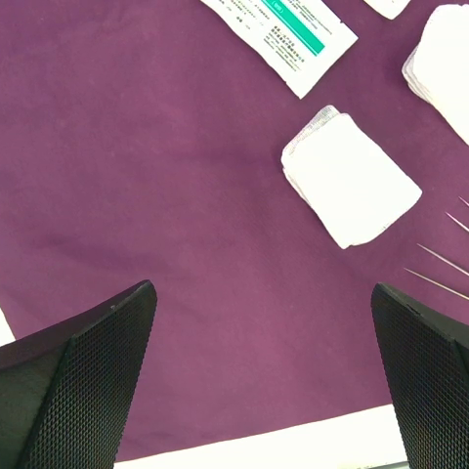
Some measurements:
The gauze square width (inches)? Digits only.
1.9
What's the distance from my viewpoint to the printed packet (inches)? Digits only.
8.7
